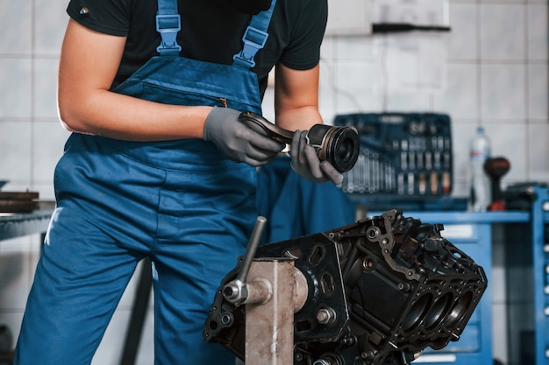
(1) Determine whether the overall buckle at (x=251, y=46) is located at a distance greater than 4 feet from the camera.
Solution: Yes.
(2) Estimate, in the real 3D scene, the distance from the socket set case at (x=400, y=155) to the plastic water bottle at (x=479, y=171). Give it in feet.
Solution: 0.9
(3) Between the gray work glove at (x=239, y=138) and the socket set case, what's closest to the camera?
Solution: gray work glove
